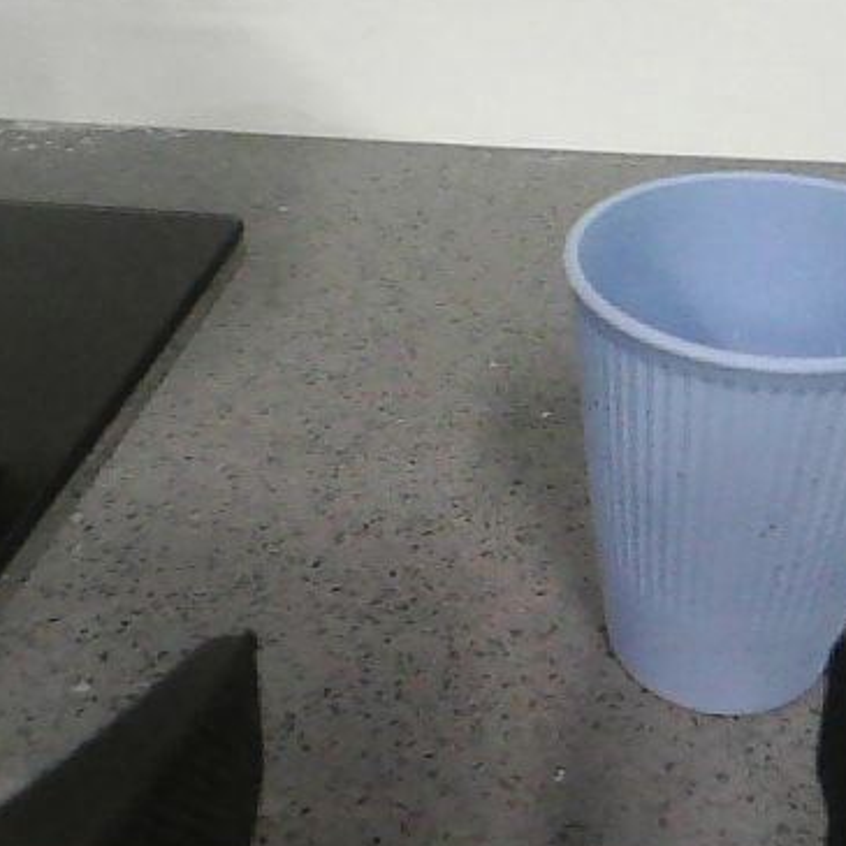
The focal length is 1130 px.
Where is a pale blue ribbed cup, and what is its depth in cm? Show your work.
Position in the image: (775, 323)
Endpoints: (614, 645), (815, 179)
Apparent size = sqrt((815 - 614)^2 + (645 - 179)^2) = 508 px
Real size: about 11.7 cm
Depth = focal length * real size / apparent size = 1130 * 11.7 / 508 = 26.0 cm
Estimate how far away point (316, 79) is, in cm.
53.0
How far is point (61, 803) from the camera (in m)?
0.081
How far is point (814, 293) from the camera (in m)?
0.257
